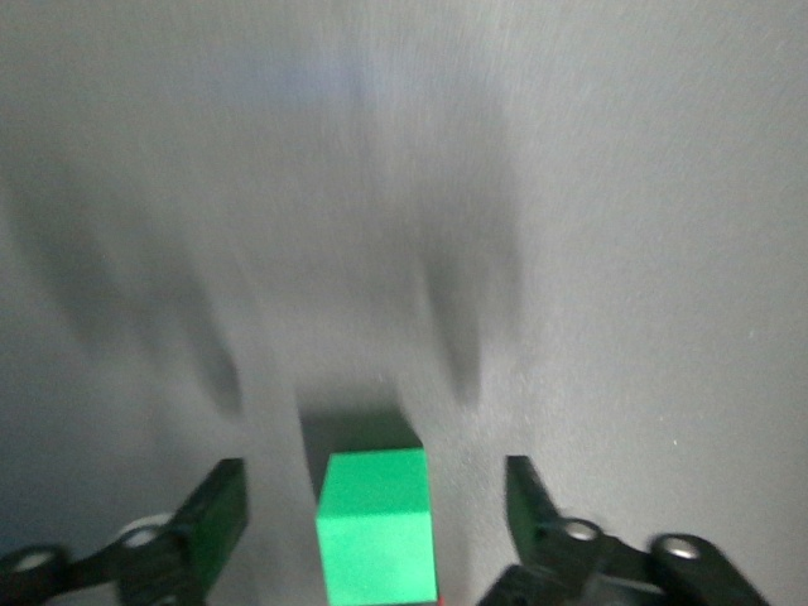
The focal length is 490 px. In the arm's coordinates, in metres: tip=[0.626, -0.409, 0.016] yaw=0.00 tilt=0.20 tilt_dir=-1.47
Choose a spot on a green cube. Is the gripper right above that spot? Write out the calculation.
Green cube: pixel (374, 524)
Where the gripper would land: (377, 493)
Error right in the picture ≈ 0.000 m
Error up in the picture ≈ 0.004 m
Picture right, in the arm's axes = (cos(yaw), sin(yaw)) = (cos(0.00), sin(0.00)) = (1.000, 0.000)
Picture up, in the arm's axes = (-sin(yaw), cos(yaw)) = (0.000, 1.000)
Move = error right × picture right + error up × picture up = 0.000 × (1.000, 0.000) + 0.004 × (0.000, 1.000) = (0.000, 0.004) m
Target = tip + move = (0.626, -0.409) + (0.000, 0.004) = (0.626, -0.405) m
Distance to move = √(0.000² + 0.004²) = 0.004 m
Lined up (within 0.02 m)? 0.004 < 0.02, so yes
